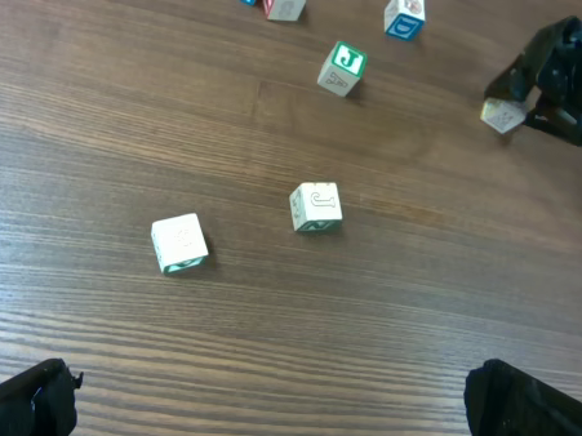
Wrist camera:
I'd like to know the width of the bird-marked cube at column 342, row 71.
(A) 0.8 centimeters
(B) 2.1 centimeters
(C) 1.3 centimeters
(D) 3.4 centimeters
D
